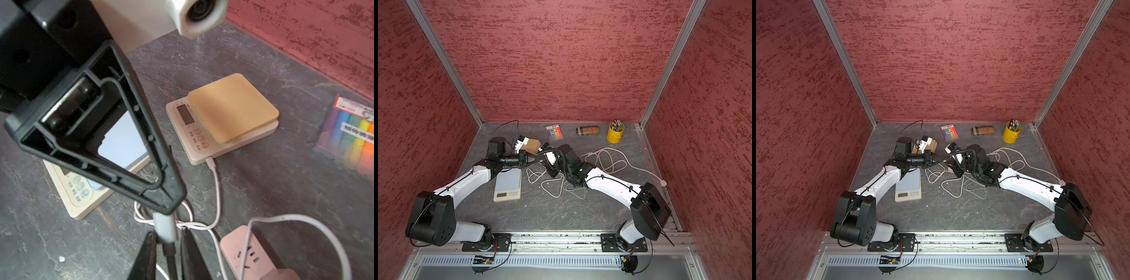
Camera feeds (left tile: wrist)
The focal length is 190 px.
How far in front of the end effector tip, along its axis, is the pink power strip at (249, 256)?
Roughly 8.2 cm.
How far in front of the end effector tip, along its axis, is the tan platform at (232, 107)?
Roughly 27.1 cm.
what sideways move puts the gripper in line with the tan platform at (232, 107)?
Looks like 12.0 cm right.
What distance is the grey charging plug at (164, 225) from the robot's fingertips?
I estimate 1.1 cm.
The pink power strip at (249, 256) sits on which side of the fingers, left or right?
Right, judging by the image.
